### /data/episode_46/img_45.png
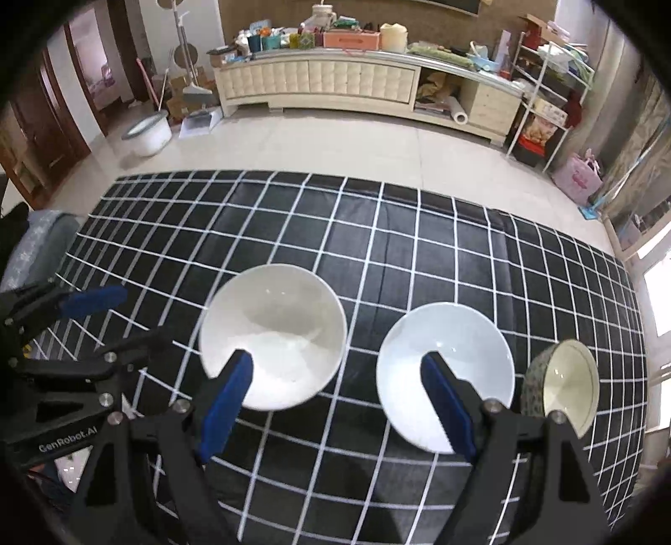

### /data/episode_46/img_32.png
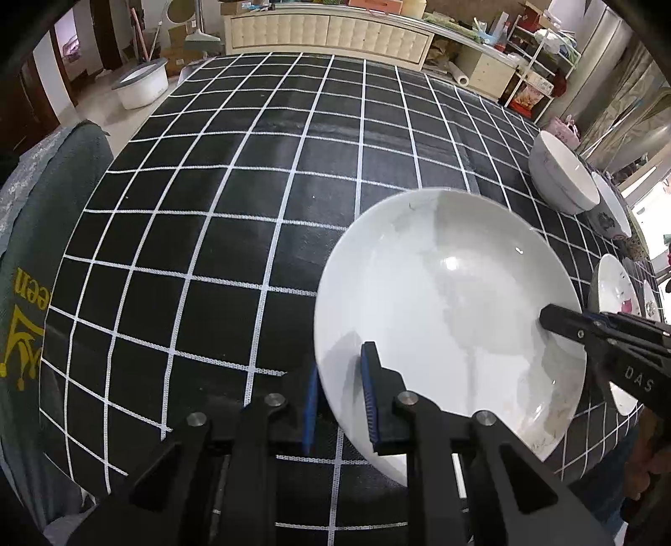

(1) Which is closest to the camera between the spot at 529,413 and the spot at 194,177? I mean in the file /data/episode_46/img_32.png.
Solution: The spot at 529,413.
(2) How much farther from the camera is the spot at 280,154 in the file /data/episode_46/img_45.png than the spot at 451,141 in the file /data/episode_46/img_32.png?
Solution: 82.5 centimetres.
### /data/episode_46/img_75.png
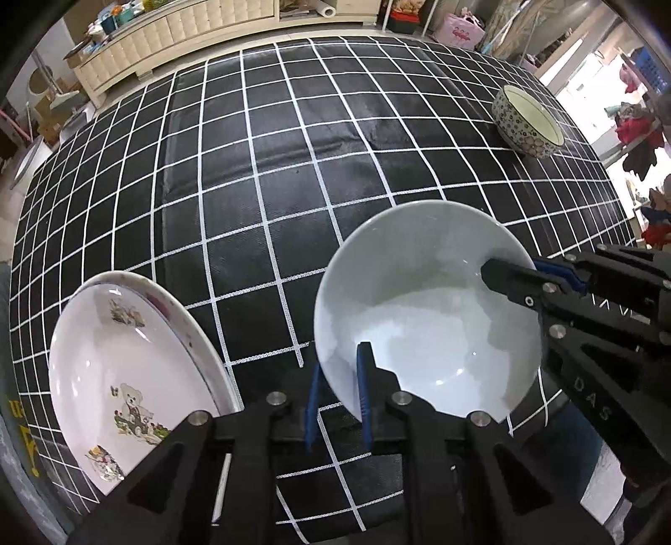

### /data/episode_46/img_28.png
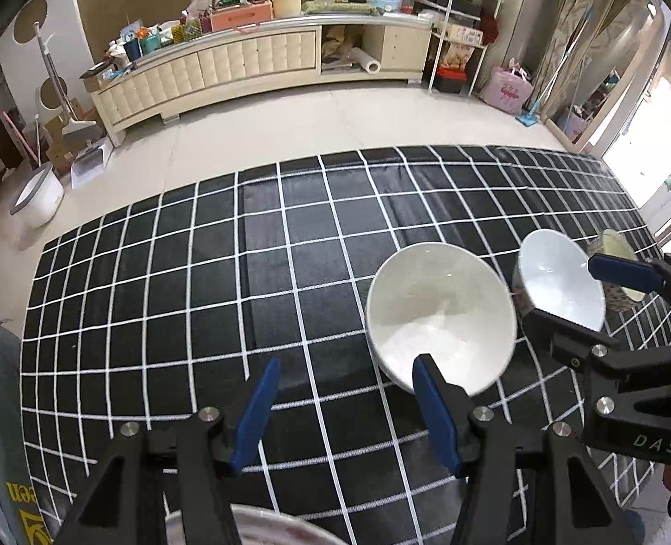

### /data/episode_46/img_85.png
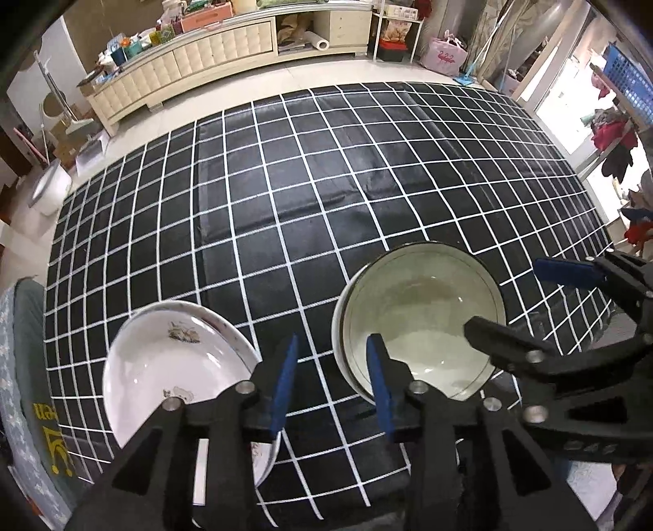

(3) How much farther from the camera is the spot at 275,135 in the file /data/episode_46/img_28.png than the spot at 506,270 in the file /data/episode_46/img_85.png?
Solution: 78.4 centimetres.
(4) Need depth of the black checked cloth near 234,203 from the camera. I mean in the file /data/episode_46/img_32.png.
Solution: 16.3 centimetres.
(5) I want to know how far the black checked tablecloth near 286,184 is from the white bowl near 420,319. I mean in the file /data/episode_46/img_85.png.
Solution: 21.1 centimetres.
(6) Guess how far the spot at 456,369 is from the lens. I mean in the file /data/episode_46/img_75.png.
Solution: 13.0 centimetres.
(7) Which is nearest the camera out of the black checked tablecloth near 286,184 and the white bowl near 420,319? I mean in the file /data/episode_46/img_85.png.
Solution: The white bowl.
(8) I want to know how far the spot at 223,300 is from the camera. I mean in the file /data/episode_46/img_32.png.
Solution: 13.8 centimetres.
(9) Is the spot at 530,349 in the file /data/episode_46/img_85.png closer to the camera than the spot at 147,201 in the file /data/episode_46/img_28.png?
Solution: Yes.
